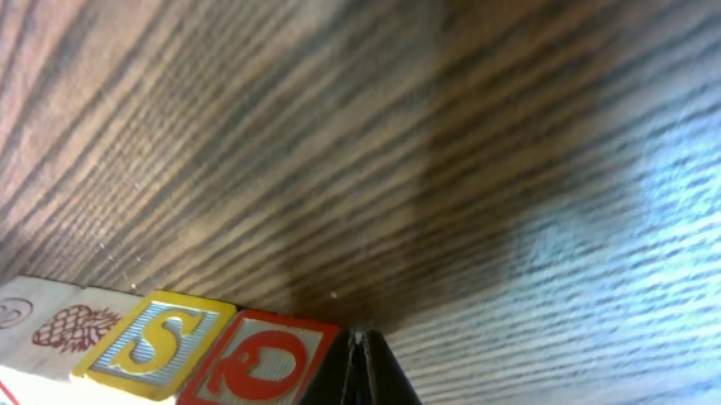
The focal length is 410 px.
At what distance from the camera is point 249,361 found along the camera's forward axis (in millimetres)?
94

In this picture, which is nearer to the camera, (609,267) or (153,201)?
(609,267)

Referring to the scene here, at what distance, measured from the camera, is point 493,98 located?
0.207 feet

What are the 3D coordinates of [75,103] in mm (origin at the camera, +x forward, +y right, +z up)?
(89, -63, 22)

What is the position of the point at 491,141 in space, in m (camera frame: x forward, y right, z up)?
(0.068, 0.022, 0.010)

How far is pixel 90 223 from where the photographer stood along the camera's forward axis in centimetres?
11.1

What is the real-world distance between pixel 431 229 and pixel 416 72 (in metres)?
0.03

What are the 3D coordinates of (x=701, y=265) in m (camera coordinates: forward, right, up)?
(0.067, 0.056, -0.010)

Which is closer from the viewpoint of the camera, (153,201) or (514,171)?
(514,171)

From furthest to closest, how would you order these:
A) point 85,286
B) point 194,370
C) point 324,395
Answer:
point 85,286
point 194,370
point 324,395

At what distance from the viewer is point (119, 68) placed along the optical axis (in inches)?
3.18

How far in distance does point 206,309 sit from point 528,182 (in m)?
0.09

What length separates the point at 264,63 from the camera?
7.1 centimetres

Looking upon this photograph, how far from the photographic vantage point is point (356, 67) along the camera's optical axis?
6.7 cm

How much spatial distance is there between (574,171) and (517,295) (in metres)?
0.03

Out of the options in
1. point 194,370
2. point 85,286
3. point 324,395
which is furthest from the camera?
point 85,286

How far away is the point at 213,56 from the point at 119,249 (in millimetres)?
69

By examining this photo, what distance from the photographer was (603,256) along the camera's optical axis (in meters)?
0.07

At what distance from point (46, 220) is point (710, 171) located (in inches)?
6.02

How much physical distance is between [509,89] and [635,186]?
2.5cm

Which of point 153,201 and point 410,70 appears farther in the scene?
point 153,201

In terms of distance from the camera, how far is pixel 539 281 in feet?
0.26

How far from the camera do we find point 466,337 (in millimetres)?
91
